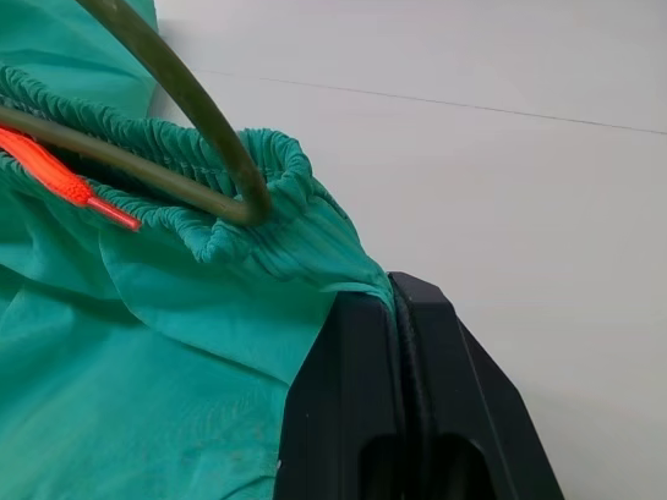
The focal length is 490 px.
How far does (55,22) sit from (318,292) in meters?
0.247

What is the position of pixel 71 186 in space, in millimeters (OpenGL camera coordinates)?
(-48, 12, -88)

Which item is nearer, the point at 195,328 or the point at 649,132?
the point at 195,328

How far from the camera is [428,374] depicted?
6.6cm

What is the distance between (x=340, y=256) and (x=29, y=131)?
0.213 ft

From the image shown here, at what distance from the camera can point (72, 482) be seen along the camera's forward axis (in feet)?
0.370

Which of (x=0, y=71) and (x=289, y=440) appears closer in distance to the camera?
(x=289, y=440)

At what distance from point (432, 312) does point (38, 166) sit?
7.7cm

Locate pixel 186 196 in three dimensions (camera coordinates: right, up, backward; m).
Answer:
(-0.025, 0.009, -0.081)

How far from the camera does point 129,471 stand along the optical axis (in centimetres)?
11.0

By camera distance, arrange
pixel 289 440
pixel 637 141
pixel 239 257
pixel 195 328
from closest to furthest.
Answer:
1. pixel 289 440
2. pixel 239 257
3. pixel 195 328
4. pixel 637 141

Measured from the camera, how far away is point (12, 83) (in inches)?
3.69

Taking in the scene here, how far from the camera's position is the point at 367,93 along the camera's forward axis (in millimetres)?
299

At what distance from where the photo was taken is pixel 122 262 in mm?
110

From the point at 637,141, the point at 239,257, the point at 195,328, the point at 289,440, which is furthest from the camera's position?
the point at 637,141

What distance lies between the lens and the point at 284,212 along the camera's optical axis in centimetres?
8.2

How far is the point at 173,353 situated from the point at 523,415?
96mm

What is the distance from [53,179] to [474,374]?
0.265ft

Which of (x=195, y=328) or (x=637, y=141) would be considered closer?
(x=195, y=328)

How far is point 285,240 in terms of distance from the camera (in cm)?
8.4

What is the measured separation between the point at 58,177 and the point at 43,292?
0.255 feet

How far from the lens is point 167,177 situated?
0.082 metres

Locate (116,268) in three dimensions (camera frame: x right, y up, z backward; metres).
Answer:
(-0.050, -0.004, -0.112)
